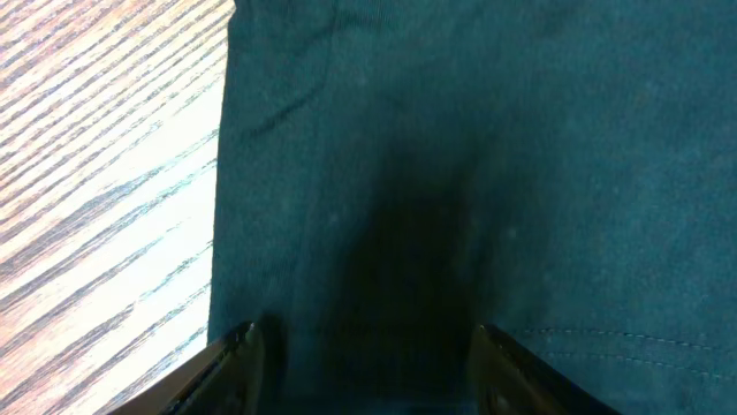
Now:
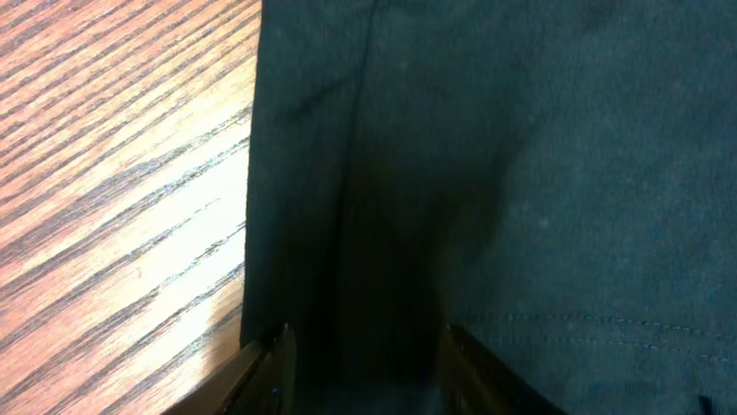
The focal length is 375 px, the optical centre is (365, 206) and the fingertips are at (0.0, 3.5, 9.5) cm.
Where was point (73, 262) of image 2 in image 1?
[56, 280]
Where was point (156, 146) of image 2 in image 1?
[131, 170]
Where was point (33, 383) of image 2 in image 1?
[21, 394]
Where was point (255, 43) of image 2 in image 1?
[222, 68]
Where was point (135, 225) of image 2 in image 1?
[112, 244]
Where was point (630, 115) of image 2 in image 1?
[596, 119]
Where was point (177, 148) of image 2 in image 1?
[151, 170]
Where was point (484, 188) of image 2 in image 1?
[445, 202]
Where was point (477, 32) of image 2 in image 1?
[432, 44]
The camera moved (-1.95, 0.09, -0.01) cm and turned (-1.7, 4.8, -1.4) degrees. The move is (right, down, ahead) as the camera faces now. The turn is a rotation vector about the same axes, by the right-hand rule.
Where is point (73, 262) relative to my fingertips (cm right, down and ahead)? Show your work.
Match in image 1: (56, 280)
Lens distortion: small
Corrected for the turn = (56, 280) rotated by (1.7, -4.8, 1.4) degrees = (-1, 265)
Parallax in x = -1 - 73 = -74 px
Pixels from centre = -1 - 365 = -366 px
Depth = (focal length * move right - pixels from centre * move ahead) / parallax = (375 * (-1.95) - (-366) * (-0.01)) / (-74) = (-731.25 - 3.66) / (-74) = -734.91 / (-74) = 9.9 cm
Right of the camera = (x - centre x) * depth / focal length = (73 - 365) * 9.9 / 375 = -7.7 cm
Down from the camera = (y - centre y) * depth / focal length = (262 - 206) * 9.9 / 375 = 1.5 cm
From the fingertips = (right, down, depth) - fingertips = (-7.7, 1.5, 9.9) - (0.0, 3.5, 9.5) = (-7.7, -2.0, 0.4) cm
Is that point where the fingertips would close? no
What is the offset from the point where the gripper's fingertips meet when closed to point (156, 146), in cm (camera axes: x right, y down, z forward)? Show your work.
Match in image 1: (131, 170)
Lens distortion: small
Corrected for the turn = (131, 170) rotated by (1.7, -4.8, 1.4) degrees = (85, 150)
Parallax in x = 85 - 156 = -71 px
Pixels from centre = 85 - 365 = -280 px
Depth = (focal length * move right - pixels from centre * move ahead) / parallax = (375 * (-1.95) - (-280) * (-0.01)) / (-71) = (-731.25 - 2.8) / (-71) = -734.05 / (-71) = 10.3 cm
Right of the camera = (x - centre x) * depth / focal length = (156 - 365) * 10.3 / 375 = -5.7 cm
Down from the camera = (y - centre y) * depth / focal length = (146 - 206) * 10.3 / 375 = -1.6 cm
From the fingertips = (right, down, depth) - fingertips = (-5.7, -1.6, 10.3) - (0.0, 3.5, 9.5) = (-5.7, -5.1, 0.8) cm
Is that point where the fingertips would close? no
